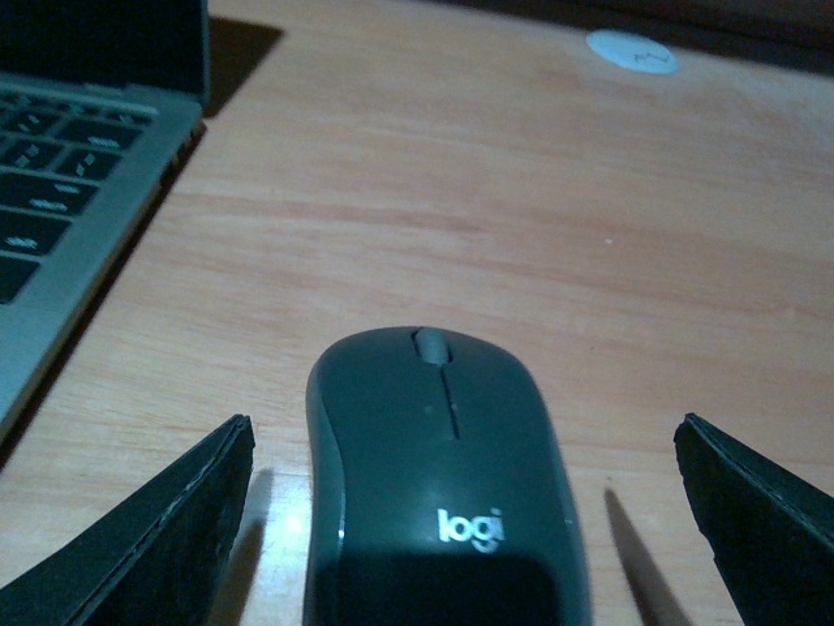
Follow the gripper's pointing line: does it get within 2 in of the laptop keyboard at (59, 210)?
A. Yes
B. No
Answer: B
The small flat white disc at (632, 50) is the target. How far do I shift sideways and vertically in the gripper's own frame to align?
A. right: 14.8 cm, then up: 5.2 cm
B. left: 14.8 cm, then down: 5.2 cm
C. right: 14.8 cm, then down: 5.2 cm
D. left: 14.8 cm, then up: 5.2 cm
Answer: A
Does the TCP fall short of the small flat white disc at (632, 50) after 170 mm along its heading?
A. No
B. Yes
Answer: B
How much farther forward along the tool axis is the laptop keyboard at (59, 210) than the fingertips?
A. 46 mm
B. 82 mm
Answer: B
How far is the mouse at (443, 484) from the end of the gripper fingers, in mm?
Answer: 10 mm
